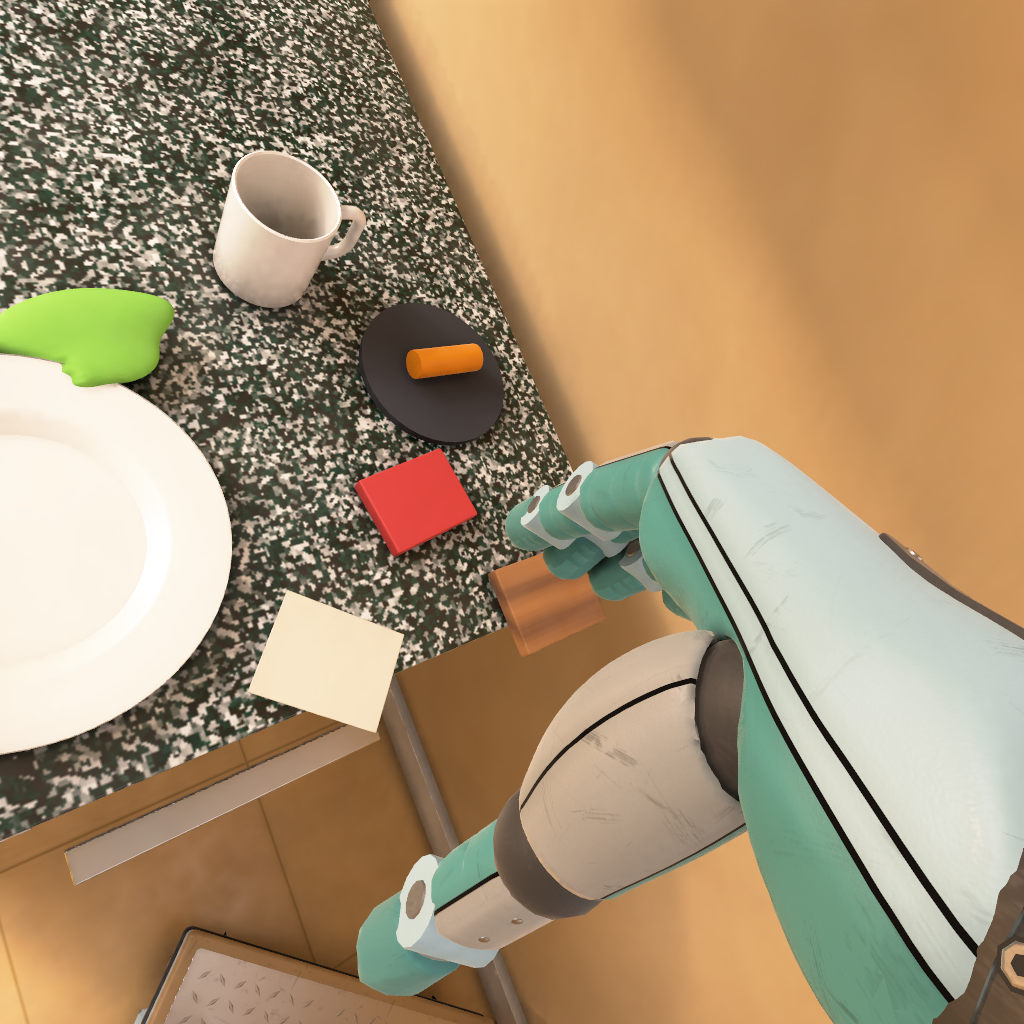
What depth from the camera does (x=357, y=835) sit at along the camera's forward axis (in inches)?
54.01

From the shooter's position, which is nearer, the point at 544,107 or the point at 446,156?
the point at 544,107

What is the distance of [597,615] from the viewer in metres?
0.665

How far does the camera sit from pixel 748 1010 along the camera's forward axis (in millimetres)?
861

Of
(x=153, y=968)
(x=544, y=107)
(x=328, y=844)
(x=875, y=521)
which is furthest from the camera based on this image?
(x=328, y=844)

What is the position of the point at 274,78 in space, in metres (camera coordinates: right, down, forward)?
(-0.238, -0.435, 0.703)

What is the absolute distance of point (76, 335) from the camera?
1.610 feet

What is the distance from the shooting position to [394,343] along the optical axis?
0.657 metres

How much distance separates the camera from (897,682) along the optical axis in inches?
2.90

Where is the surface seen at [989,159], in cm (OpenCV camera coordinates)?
(33.0, -24.4, 48.5)

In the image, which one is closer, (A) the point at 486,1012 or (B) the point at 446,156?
(B) the point at 446,156

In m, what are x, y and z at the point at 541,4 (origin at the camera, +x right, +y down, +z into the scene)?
(0.032, -0.545, 0.752)

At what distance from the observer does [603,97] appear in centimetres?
71.8

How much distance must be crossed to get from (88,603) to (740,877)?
2.461ft

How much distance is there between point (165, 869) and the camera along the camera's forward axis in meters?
1.193

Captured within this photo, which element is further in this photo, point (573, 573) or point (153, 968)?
point (153, 968)

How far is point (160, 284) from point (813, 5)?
1.842ft

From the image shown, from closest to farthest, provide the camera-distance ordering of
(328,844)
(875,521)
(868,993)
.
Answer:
1. (868,993)
2. (875,521)
3. (328,844)

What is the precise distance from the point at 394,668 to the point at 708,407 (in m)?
0.400

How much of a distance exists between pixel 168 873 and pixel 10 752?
0.972 metres

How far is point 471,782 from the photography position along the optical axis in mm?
1281

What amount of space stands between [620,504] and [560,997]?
1.346 m

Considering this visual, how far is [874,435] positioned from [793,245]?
17.7 cm
